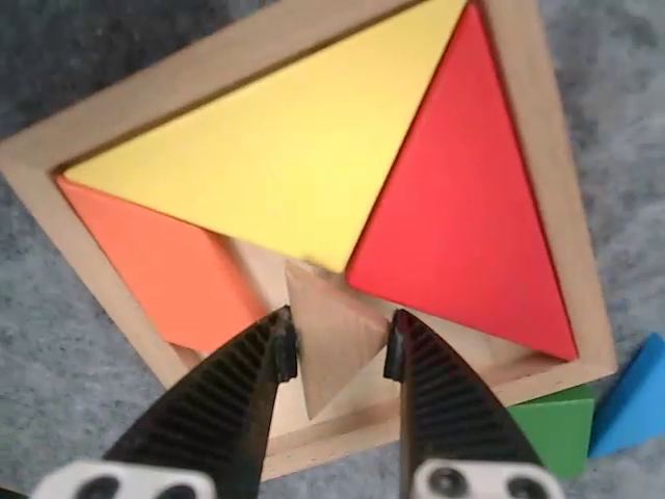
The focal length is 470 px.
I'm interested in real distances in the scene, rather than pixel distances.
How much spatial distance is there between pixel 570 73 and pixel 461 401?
0.084 m

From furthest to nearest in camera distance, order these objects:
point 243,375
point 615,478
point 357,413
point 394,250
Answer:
point 615,478 → point 357,413 → point 394,250 → point 243,375

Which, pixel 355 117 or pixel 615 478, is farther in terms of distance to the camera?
pixel 615 478

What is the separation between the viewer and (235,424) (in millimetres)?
87

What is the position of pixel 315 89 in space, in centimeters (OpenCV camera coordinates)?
(-0.3, -3.5, 10.6)

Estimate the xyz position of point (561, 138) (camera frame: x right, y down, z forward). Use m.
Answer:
(0.056, -0.025, 0.113)

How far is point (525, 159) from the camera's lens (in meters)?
0.114

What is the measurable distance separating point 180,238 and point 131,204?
14mm

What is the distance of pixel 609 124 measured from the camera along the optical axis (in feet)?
0.401

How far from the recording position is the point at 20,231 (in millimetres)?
129

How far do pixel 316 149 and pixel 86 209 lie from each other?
0.194 feet

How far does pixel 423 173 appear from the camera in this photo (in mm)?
113

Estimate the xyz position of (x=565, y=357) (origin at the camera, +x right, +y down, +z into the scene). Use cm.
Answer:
(7.0, 3.3, 13.9)

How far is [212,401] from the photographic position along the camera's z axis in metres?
0.091

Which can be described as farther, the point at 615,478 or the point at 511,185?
the point at 615,478

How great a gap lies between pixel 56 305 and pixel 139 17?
8.4 centimetres

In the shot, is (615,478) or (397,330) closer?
(397,330)

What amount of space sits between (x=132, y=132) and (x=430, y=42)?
70 mm

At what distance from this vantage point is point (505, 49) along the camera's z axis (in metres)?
0.103

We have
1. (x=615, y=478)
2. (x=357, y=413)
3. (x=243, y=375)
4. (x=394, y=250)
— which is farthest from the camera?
(x=615, y=478)

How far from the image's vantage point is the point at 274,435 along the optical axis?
0.160 meters

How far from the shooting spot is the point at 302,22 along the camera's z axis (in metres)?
0.100

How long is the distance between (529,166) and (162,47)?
9.2cm
